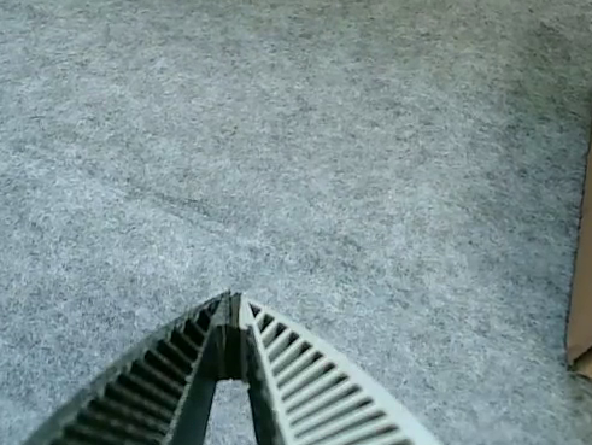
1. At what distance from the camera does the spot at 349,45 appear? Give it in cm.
30.3
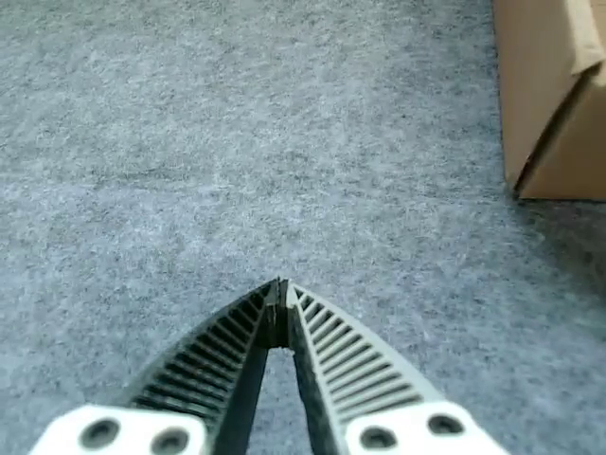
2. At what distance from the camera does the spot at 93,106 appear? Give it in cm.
22.0
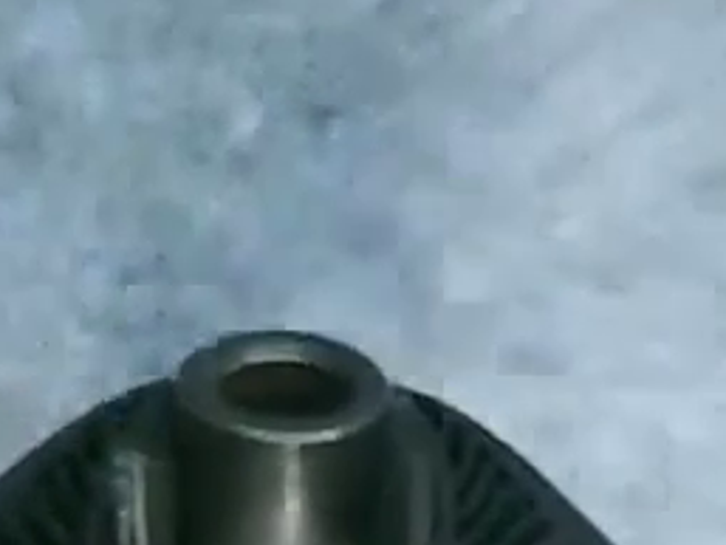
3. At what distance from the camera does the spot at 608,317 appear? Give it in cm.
13.3
